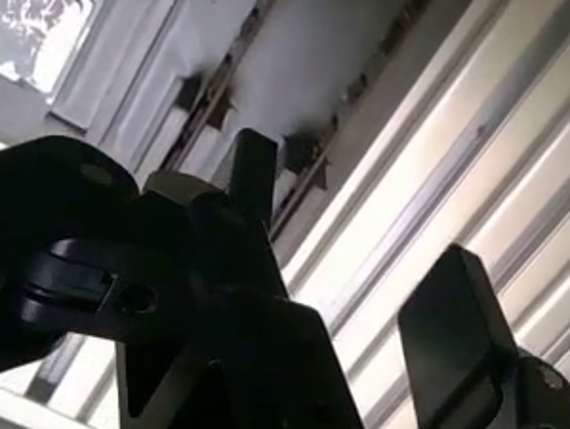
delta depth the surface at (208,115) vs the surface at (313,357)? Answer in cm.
13.8 centimeters.
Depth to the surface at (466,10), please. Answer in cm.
Maybe 22.3 centimeters.
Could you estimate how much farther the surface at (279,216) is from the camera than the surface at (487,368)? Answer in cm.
Roughly 11.0 centimeters.
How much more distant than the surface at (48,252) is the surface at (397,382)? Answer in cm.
Depth difference is 19.5 centimeters.
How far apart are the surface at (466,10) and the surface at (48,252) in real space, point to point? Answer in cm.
16.7 centimeters or so.
